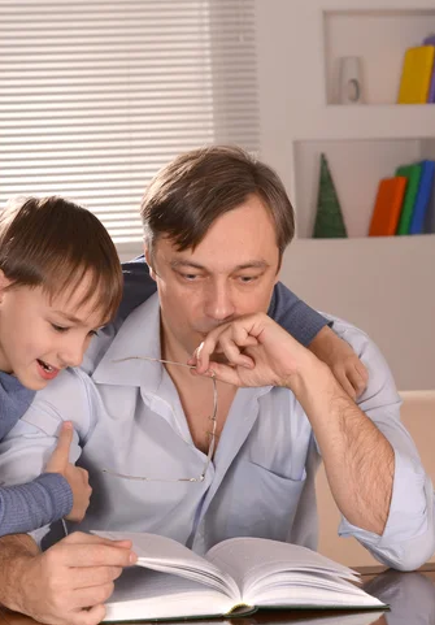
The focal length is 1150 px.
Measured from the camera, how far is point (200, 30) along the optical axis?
474 cm

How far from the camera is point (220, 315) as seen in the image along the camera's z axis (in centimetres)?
177

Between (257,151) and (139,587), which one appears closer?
(139,587)

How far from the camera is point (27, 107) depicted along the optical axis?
465cm

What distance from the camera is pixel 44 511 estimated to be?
1414mm

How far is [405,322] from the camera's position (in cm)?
479

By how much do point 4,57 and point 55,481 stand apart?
346 cm

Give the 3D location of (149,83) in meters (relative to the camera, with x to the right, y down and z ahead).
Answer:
(-0.28, -0.94, 4.71)

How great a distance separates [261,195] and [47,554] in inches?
31.0

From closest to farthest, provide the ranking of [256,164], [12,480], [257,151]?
[12,480]
[256,164]
[257,151]

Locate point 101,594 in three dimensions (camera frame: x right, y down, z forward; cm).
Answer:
(-12, 29, 121)

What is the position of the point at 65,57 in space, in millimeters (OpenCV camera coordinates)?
(-617, -1033, 4650)

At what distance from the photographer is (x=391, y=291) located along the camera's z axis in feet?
15.7

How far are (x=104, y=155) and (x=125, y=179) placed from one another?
5.2 inches

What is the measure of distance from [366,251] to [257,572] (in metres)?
3.55

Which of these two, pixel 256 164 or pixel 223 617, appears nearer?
pixel 223 617

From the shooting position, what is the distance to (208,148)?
193 cm

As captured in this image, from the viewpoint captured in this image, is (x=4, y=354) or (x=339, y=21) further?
(x=339, y=21)

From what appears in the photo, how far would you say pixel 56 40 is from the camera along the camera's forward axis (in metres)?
4.65

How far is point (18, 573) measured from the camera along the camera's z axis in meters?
1.29

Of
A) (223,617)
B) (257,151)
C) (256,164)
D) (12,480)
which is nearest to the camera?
(223,617)

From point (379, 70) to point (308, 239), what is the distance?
847 millimetres

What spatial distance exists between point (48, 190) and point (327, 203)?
115cm
